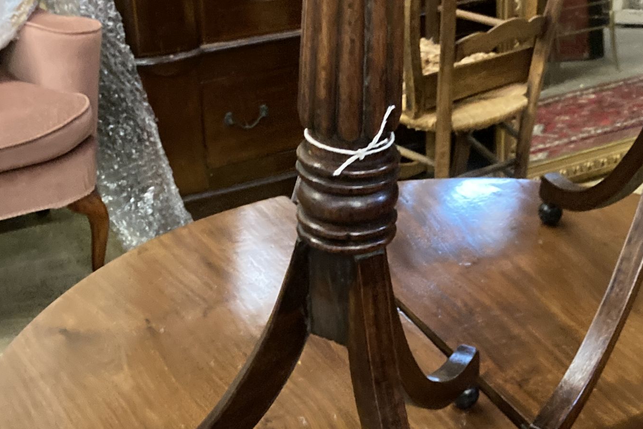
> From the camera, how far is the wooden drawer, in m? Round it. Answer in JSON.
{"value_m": 4.6}
